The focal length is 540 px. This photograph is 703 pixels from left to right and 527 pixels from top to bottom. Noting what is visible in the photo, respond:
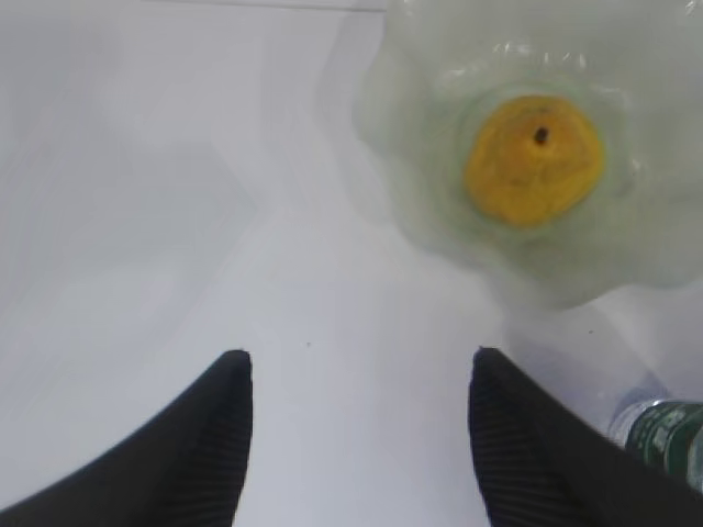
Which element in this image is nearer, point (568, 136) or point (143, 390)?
point (568, 136)

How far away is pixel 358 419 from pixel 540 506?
23.2 cm

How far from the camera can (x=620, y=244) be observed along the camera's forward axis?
0.312 meters

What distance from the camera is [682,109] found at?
1.040ft

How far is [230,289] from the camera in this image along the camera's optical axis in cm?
32.1

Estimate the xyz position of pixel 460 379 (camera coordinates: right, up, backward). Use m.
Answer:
(0.062, -0.077, -0.310)

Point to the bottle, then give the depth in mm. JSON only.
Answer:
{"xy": [665, 434], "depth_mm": 249}

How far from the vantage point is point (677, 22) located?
307mm

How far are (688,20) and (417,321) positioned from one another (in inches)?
8.95

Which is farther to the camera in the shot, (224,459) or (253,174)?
(253,174)

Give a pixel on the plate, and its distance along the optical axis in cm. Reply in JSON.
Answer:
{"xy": [438, 235], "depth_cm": 32.9}

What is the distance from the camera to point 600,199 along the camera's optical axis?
33.2cm

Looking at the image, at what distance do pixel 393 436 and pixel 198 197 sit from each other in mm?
183

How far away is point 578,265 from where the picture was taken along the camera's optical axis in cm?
32.0

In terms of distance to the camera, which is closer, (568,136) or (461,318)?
(568,136)

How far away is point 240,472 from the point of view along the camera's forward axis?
10.9 cm

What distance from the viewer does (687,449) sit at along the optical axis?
0.748ft

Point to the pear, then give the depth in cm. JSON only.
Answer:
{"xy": [533, 159], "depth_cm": 25.6}

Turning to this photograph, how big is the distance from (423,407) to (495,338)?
0.191ft

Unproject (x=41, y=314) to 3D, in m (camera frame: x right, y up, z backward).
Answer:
(-0.181, -0.040, -0.317)
